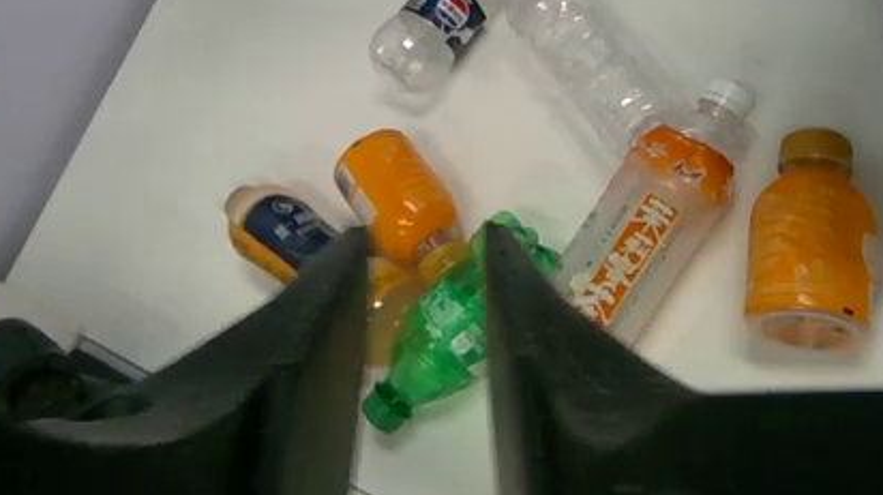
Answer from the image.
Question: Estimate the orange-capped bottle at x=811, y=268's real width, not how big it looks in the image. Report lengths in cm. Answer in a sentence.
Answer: The span of the orange-capped bottle at x=811, y=268 from edge to edge is 6.1 centimetres.

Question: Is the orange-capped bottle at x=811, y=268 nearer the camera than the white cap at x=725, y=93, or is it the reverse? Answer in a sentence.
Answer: Looking at the orange-capped bottle at x=811, y=268 and the white cap at x=725, y=93, the camera sits closer to the orange-capped bottle.

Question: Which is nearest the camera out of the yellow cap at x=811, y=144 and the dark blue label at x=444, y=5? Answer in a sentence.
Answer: Between the dark blue label at x=444, y=5 and the yellow cap at x=811, y=144, the nearer to the camera turns out to be the yellow cap.

